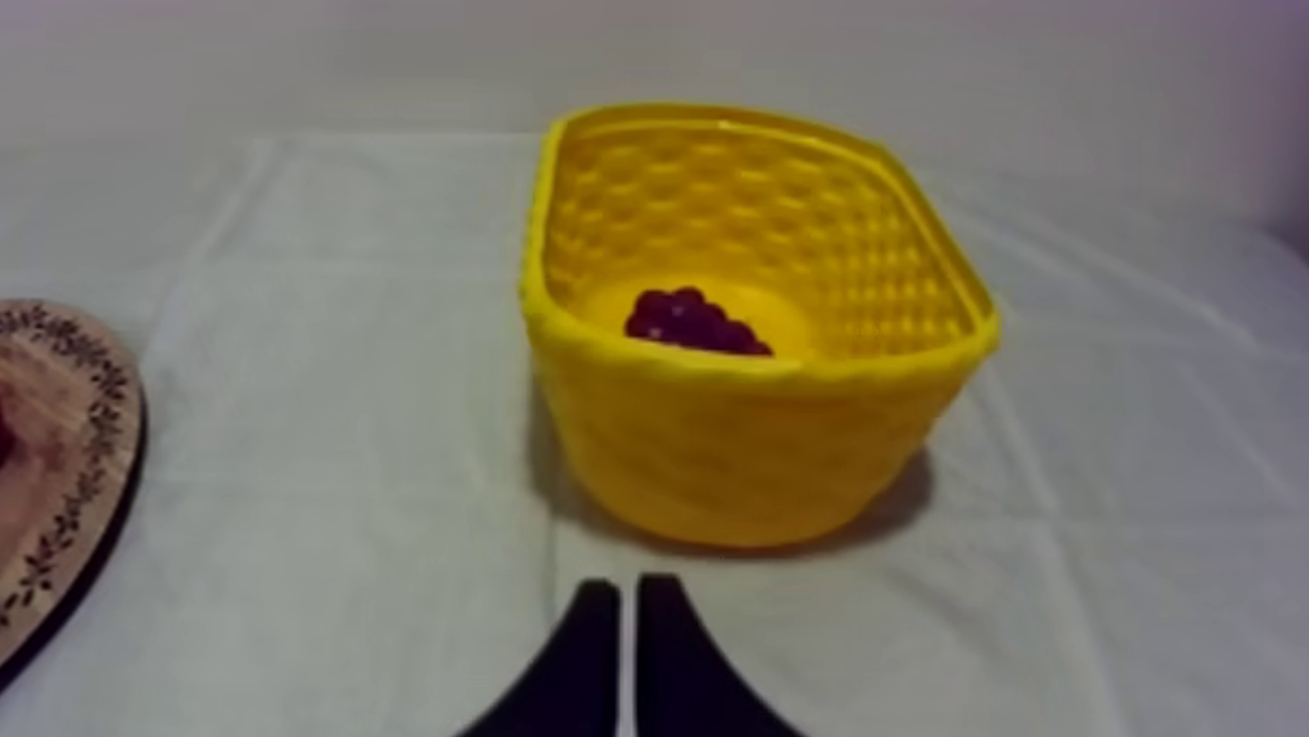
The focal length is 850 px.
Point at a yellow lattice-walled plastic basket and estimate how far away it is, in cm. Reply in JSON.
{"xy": [733, 446], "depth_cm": 28.8}
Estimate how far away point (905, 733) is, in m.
0.283
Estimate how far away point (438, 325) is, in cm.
43.7
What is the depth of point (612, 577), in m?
0.329
